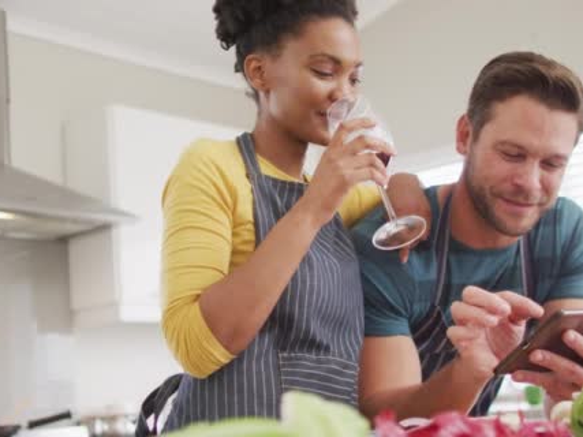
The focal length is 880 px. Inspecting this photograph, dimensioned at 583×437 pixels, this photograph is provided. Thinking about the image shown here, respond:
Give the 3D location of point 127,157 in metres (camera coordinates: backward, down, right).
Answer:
(-3.60, -0.25, -0.67)

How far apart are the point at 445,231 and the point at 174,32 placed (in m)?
2.96

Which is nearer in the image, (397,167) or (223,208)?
(223,208)

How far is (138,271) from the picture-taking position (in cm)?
353

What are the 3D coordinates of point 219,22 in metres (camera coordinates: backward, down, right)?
(-1.41, -0.31, -0.12)

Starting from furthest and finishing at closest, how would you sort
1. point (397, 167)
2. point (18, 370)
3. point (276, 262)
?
point (397, 167), point (18, 370), point (276, 262)

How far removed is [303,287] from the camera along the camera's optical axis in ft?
3.65

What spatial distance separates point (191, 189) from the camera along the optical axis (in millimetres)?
1085

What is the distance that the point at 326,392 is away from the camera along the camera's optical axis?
1066 mm

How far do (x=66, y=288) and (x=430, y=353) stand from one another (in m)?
2.67

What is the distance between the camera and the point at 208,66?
4416 mm

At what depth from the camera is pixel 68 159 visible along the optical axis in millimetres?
3751

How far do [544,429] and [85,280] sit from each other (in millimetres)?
3344

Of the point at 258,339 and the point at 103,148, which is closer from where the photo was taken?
the point at 258,339

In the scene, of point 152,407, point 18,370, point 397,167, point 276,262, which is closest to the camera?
point 276,262

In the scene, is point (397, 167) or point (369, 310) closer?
point (369, 310)

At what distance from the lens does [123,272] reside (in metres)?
3.47

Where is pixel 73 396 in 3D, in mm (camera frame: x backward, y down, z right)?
(-3591, 731, -897)

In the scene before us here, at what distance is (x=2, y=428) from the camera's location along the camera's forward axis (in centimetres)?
287

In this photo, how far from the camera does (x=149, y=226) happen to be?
362 centimetres

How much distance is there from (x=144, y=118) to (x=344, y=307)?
2700 millimetres

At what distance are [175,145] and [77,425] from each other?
1.24 metres

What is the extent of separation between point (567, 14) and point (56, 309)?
2503 millimetres
